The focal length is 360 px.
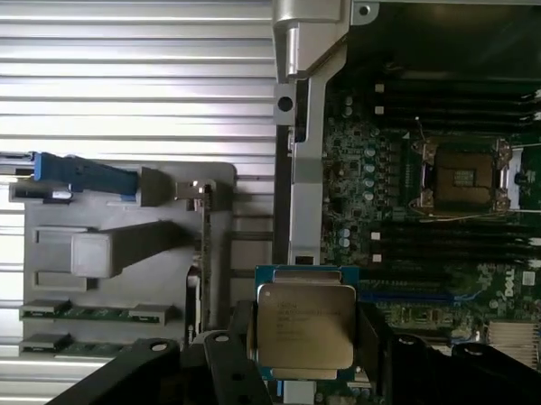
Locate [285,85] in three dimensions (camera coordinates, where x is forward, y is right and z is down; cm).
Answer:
(21.1, 0.9, -6.9)

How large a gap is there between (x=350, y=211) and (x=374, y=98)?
10.9 centimetres

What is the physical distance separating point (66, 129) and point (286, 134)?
234 millimetres

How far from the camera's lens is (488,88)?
33.7 centimetres

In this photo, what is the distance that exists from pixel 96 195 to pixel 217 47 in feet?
0.643

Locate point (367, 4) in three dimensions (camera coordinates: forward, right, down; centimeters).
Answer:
(19.6, 5.3, -10.9)

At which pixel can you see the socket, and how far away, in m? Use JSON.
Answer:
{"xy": [460, 174], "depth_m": 0.338}

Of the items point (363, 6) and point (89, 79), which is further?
point (89, 79)

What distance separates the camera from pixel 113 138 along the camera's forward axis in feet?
1.225

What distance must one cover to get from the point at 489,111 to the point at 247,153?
238 mm

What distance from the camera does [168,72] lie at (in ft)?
1.212

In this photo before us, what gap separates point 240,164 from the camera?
36.5 centimetres

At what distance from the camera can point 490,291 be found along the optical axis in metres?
0.337

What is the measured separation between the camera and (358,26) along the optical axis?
199mm

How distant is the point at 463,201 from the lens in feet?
1.108

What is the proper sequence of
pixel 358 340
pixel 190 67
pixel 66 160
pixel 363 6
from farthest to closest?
pixel 190 67
pixel 66 160
pixel 363 6
pixel 358 340

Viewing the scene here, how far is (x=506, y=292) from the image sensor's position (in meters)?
0.336

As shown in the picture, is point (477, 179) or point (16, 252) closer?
point (477, 179)

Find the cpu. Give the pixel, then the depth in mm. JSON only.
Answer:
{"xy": [303, 327], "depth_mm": 133}
